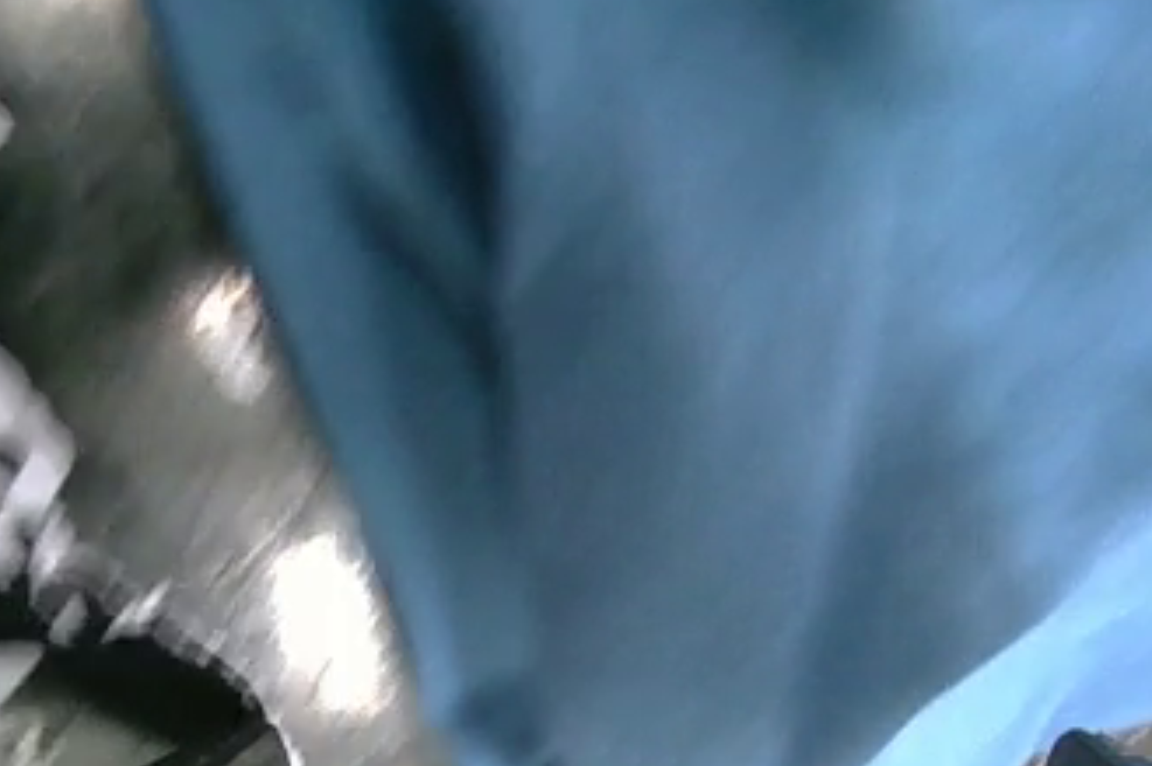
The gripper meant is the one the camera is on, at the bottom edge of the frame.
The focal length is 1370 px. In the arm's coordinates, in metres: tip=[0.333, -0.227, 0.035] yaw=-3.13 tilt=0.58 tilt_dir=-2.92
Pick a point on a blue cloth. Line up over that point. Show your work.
Blue cloth: at (1108, 323)
Going straight down, the gripper lands at: (656, 749)
Error right in the picture ~ 0.040 m
Error up in the picture ~ 0.049 m
Picture right, in the arm's axes = (cos(yaw), sin(yaw)) = (cos(-3.13), sin(-3.13)) = (-1.000, -0.012)
Picture up, in the arm's axes = (-sin(yaw), cos(yaw)) = (0.012, -1.000)
Move = error right * picture right + error up * picture up = 0.040 * (-1.000, -0.012) + 0.049 * (0.012, -1.000) = (-0.039, -0.049) m
New position = tip + move = (0.333, -0.227) + (-0.039, -0.049) = (0.294, -0.276) m
Distance to move = sqrt((-0.039)**2 + (-0.049)**2) = 0.063 m
Lined up before moving (within 0.02 m)? 0.063 >= 0.02, so no
